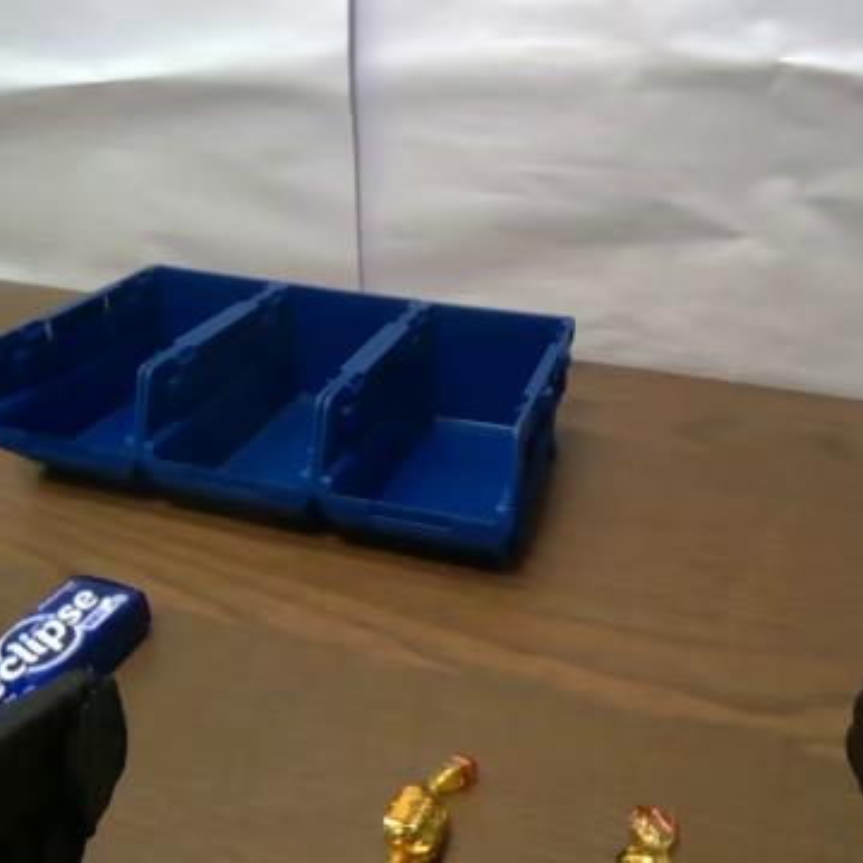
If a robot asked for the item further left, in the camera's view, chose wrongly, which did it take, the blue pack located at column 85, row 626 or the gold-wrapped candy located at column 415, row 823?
The gold-wrapped candy.
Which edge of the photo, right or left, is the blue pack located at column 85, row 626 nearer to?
Left.
